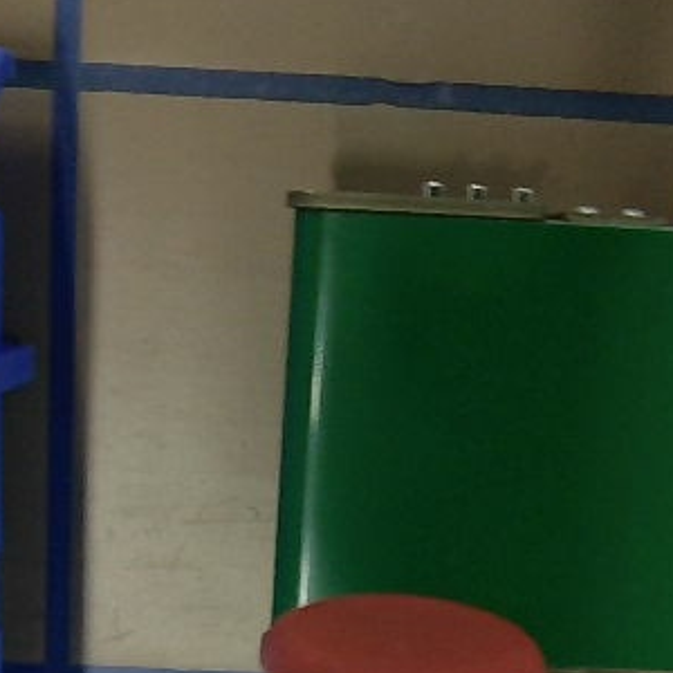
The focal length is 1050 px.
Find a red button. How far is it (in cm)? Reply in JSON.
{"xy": [409, 671], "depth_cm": 14.9}
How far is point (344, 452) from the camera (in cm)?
35.4
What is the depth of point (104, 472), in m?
0.423
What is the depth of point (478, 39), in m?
0.380
